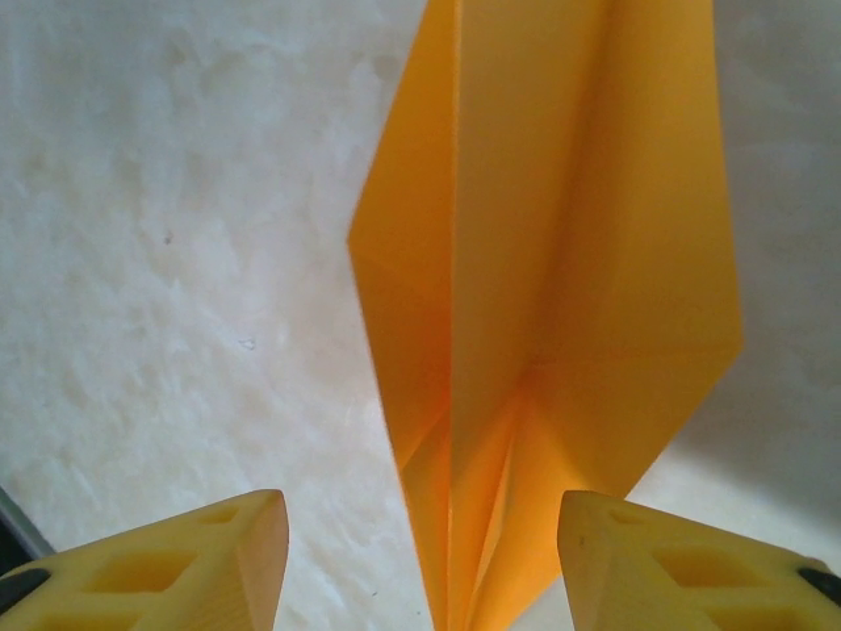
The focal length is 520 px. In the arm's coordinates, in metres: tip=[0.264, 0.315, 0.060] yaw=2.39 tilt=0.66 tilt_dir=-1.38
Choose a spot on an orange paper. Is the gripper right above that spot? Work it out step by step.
Orange paper: pixel (606, 161)
Spot straight below the gripper: (490, 467)
Offset right in the picture ≈ 0.024 m
Offset up in the picture ≈ 0.065 m
Picture right, in the arm's axes = (cos(yaw), sin(yaw)) = (cos(2.39), sin(2.39)) = (-0.731, 0.683)
Picture up, in the arm's axes = (-sin(yaw), cos(yaw)) = (-0.683, -0.731)
Move = offset right × picture right + offset up × picture up = 0.024 × (-0.731, 0.683) + 0.065 × (-0.683, -0.731) = (-0.062, -0.031) m
Target = tip + move = (0.264, 0.315) + (-0.062, -0.031) = (0.202, 0.284) m
Distance to move = √((-0.062)² + (-0.031)²) = 0.069 m
Lined up (within 0.02 m)? 0.069 ≥ 0.02, so no
